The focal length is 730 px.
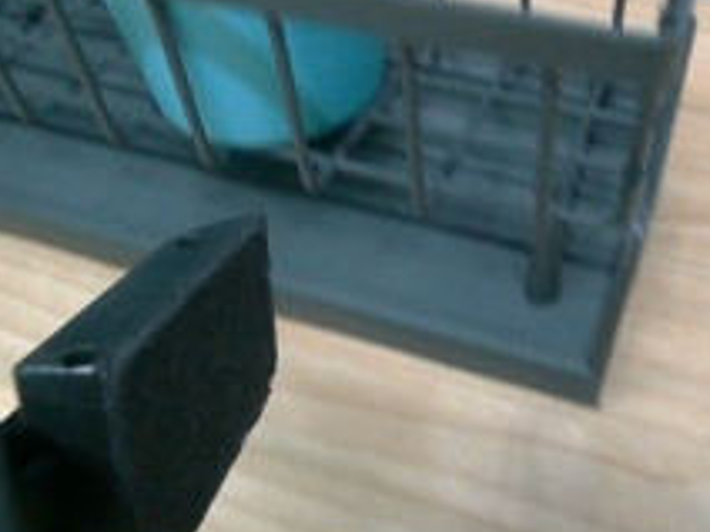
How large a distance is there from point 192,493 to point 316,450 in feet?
0.337

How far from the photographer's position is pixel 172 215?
0.704ft

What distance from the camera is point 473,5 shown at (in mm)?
114

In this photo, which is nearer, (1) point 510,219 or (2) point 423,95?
(1) point 510,219

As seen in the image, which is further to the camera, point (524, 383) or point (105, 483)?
point (524, 383)

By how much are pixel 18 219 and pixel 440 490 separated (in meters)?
0.147

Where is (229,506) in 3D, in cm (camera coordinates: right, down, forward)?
(-2.7, 5.4, 17.4)

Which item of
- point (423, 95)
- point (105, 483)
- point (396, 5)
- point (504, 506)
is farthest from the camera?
point (423, 95)

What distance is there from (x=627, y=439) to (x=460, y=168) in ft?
0.271

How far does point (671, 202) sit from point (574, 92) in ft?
0.167

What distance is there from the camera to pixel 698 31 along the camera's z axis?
0.925 ft

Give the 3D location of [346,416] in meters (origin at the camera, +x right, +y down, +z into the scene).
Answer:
(-0.001, 0.037, 0.185)

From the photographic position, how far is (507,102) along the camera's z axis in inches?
8.16

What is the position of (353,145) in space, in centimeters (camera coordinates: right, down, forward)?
(0.0, -3.3, 20.3)

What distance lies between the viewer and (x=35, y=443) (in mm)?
69

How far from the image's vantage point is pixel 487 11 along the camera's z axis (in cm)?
11.2

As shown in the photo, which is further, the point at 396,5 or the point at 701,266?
the point at 701,266

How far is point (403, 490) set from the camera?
170mm

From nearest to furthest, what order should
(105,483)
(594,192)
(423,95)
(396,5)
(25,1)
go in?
(105,483)
(396,5)
(594,192)
(423,95)
(25,1)

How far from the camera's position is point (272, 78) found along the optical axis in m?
0.166

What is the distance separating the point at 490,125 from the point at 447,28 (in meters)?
0.090

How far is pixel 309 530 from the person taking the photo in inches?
6.60

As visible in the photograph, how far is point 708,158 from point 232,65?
0.160 m
